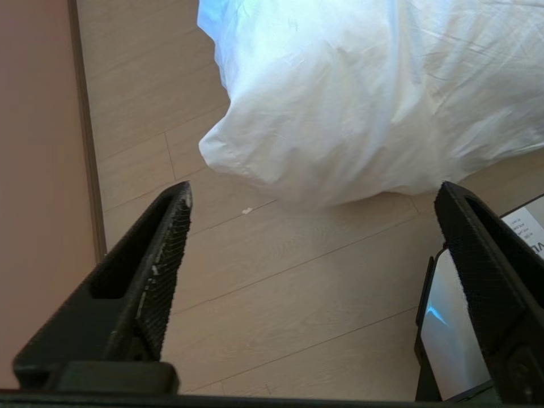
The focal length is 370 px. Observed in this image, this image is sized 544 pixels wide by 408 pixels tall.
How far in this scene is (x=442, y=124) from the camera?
1.903ft

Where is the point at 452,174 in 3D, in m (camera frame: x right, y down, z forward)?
(0.340, -0.056, 0.686)

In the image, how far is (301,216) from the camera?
101.1 cm

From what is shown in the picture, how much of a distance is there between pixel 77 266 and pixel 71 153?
1.301 ft

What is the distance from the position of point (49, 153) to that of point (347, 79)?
960mm

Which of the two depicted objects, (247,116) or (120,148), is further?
(120,148)

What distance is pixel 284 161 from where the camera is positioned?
592 mm

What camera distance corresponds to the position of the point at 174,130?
125.7 centimetres

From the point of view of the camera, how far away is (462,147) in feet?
2.078

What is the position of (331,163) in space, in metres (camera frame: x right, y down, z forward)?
(0.098, -0.067, 0.605)

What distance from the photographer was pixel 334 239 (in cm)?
96.1

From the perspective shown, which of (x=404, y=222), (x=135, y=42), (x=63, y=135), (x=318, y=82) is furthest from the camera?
(x=135, y=42)

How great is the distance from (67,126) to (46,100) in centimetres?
9.6

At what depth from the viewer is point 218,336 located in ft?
3.133

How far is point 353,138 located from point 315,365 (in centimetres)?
56.8

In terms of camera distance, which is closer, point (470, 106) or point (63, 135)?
point (470, 106)

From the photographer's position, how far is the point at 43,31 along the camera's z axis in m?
1.347
